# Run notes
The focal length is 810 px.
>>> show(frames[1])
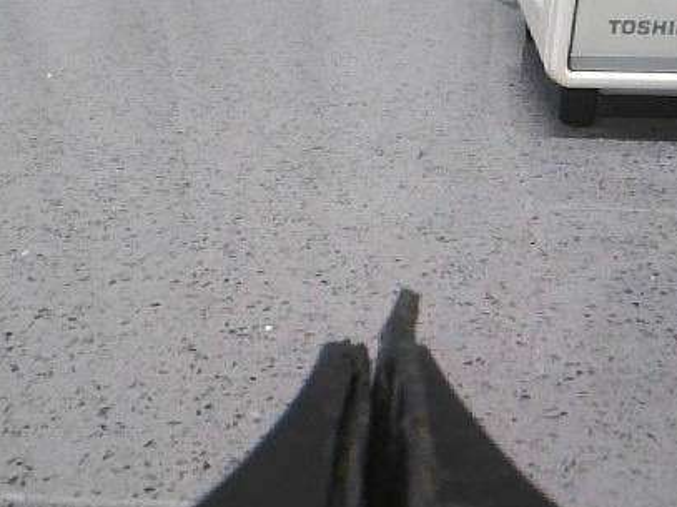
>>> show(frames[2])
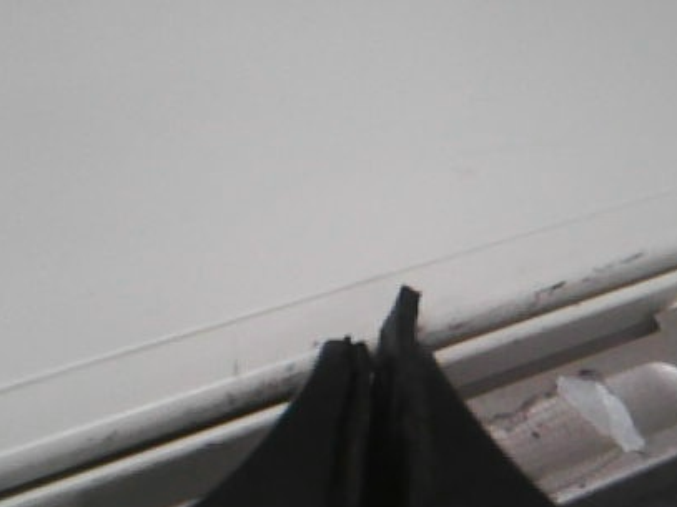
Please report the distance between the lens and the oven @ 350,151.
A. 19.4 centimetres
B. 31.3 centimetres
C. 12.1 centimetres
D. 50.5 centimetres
A
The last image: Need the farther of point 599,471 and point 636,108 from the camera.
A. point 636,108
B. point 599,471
A
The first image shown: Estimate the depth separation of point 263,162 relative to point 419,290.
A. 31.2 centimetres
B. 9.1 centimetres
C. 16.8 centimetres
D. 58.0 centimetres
B
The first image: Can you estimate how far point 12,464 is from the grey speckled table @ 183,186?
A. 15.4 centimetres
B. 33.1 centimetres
A
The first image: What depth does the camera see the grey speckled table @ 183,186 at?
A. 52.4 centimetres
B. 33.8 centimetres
B
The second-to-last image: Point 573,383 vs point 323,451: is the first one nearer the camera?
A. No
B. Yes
A
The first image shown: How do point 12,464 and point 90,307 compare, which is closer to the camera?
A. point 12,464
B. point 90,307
A
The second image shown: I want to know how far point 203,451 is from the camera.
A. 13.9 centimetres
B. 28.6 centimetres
A
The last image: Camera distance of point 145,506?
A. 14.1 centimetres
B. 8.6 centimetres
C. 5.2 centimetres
A
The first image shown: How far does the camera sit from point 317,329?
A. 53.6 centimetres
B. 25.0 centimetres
B
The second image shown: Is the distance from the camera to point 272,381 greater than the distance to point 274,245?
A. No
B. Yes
A
